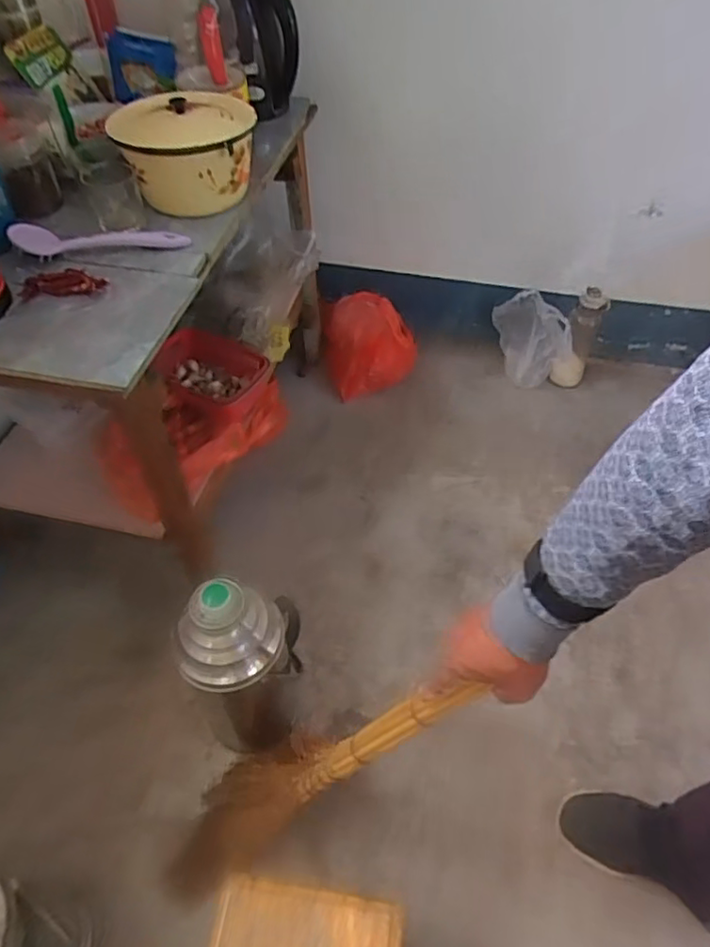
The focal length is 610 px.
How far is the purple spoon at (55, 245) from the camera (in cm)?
83.1
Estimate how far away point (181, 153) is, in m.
0.819
